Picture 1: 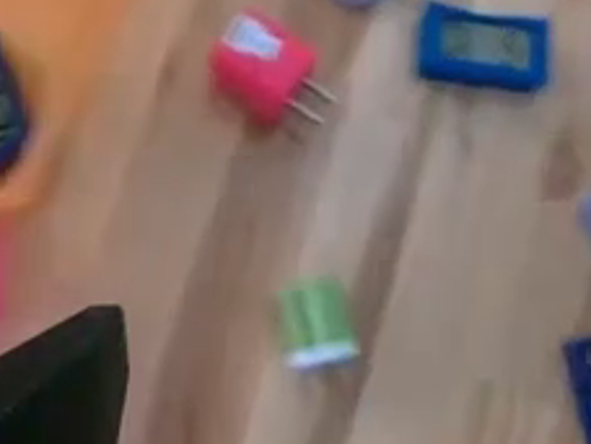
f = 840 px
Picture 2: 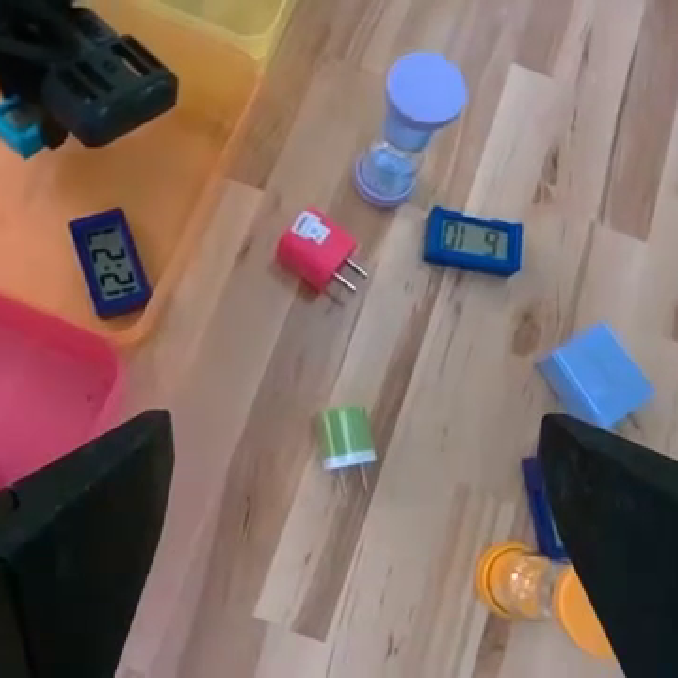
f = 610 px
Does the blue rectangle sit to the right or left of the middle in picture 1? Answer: Right
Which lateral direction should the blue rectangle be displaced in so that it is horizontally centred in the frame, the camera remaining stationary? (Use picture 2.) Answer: Right
